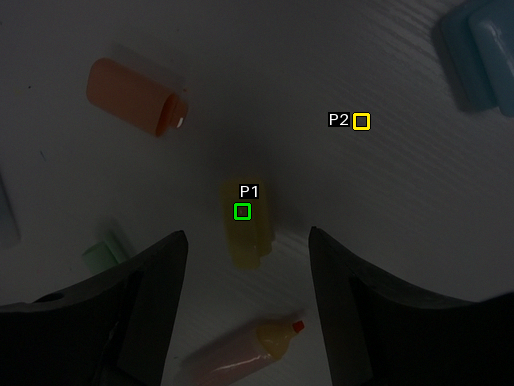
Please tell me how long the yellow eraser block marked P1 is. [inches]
About 1.8 in
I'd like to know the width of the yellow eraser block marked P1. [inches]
About 0.9 in
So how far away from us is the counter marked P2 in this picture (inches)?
About 5.6 in
